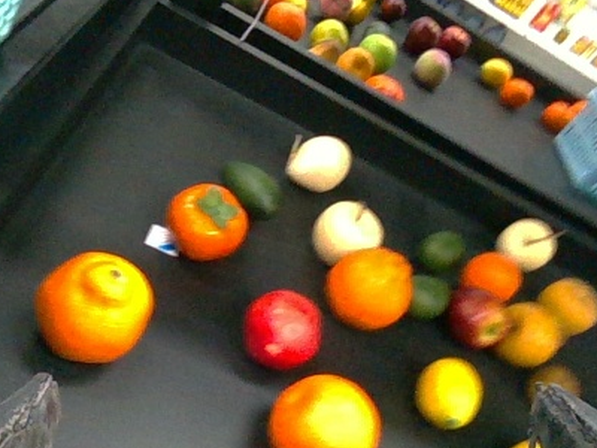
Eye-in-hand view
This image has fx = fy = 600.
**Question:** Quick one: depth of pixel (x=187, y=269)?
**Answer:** 64 cm

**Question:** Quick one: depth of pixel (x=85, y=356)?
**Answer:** 46 cm

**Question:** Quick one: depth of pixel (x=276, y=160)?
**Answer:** 89 cm

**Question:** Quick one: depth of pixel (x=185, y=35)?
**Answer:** 92 cm

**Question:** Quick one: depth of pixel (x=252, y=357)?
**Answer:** 60 cm

